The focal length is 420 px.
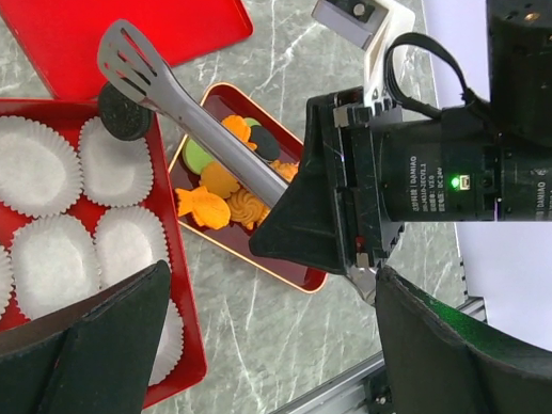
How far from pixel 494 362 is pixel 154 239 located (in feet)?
1.165

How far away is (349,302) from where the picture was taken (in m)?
0.576

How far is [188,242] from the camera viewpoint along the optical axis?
433 mm

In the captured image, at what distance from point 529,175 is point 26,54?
1.258ft

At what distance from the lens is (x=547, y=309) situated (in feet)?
2.425

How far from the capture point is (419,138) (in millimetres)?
209

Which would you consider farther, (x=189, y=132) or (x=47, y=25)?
(x=47, y=25)

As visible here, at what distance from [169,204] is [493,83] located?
0.915 feet

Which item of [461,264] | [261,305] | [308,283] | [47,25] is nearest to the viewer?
[47,25]

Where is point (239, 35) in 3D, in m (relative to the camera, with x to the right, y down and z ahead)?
(-0.042, -0.202, 0.502)

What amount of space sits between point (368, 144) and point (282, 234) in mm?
88

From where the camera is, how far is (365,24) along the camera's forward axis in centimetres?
21.2

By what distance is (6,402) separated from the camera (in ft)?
0.212

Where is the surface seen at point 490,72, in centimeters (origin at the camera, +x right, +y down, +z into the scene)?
(8.6, -5.4, 16.6)

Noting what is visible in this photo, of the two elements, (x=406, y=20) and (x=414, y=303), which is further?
(x=406, y=20)

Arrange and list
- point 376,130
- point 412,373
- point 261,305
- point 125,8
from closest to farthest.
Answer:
point 412,373 < point 376,130 < point 125,8 < point 261,305

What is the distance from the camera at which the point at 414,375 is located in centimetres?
10.0

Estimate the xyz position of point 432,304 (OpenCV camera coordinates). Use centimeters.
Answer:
(4.0, 2.5, 10.4)

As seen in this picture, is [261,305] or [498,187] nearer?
[498,187]

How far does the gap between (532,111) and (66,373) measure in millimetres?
175

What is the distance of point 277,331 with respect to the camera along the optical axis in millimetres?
492

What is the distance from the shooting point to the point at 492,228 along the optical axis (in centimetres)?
79.5

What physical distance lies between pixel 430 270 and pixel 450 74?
15.52 inches
